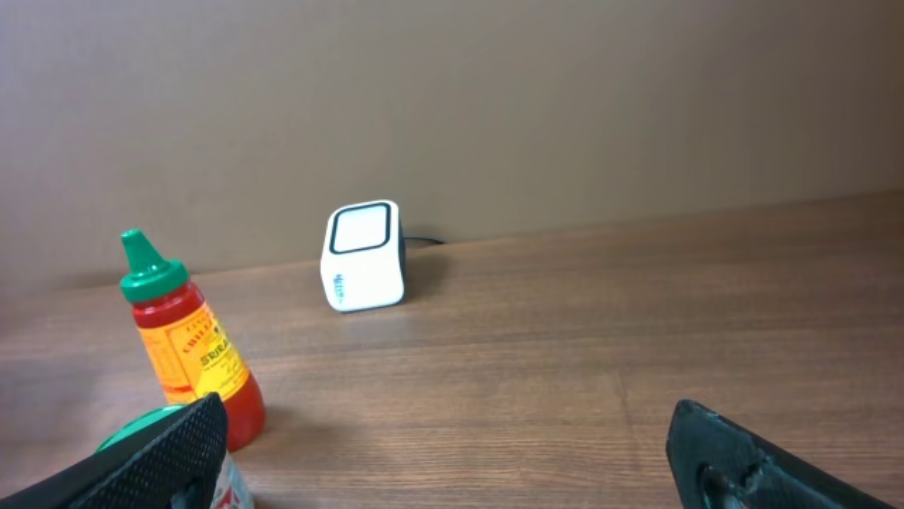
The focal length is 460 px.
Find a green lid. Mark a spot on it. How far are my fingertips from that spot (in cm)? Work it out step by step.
Where the fingertips would meet: pixel (446, 421), depth ≈ 9.5 cm
Green lid: pixel (158, 275), depth ≈ 30.3 cm
Forward = object depth - fingertip depth = 30.3 - 9.5 = 20.8 cm
Right of the fingertips ≈ -19.2 cm
Down from the fingertips ≈ -2.0 cm
Distance = √(forward² + right² + down²) = √(20.8² + (-19.2)² + (-2.0)²) = 28.4 cm
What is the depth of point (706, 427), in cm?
8.1
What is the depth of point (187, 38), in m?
0.561
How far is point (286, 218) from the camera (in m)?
0.660
